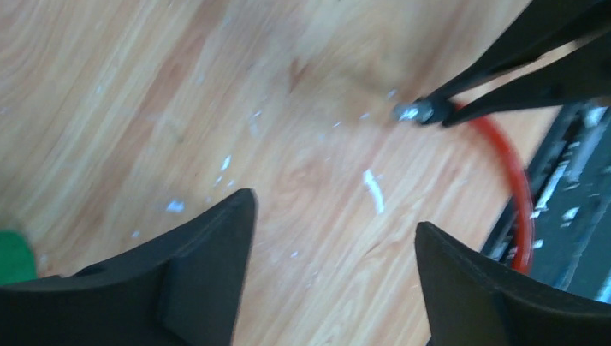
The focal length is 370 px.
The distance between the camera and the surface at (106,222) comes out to 23.1 cm.
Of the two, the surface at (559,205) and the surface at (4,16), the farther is the surface at (559,205).
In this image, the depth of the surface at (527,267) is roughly 31.0 cm.
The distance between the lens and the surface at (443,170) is 28.1 cm.
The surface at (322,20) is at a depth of 24.6 cm.
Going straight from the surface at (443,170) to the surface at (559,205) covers 12.7 cm.
